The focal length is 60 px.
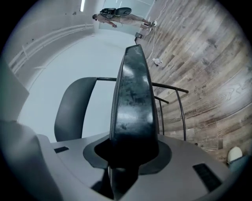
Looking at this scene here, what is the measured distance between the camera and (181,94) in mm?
470

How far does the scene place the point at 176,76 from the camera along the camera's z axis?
52.1cm

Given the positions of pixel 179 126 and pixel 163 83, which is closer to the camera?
pixel 179 126

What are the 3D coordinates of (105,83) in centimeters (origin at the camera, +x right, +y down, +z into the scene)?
(-26.8, -21.6, 70.8)

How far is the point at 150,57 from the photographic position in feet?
3.433

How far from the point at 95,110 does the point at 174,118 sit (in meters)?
0.801

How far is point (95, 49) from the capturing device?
1028 millimetres

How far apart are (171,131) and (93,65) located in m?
1.350

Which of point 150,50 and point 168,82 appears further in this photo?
point 150,50

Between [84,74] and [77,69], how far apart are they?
0.197 meters

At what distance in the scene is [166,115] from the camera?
60.0cm

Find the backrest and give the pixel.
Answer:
[72,108]

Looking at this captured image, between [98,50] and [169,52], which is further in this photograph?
[98,50]

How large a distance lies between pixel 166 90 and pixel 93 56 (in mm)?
1346

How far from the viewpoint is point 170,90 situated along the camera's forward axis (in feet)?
1.963

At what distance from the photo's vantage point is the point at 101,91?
64.7cm

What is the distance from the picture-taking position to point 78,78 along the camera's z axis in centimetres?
61.7

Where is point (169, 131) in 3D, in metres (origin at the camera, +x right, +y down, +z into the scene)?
(0.457, 0.323, 0.508)
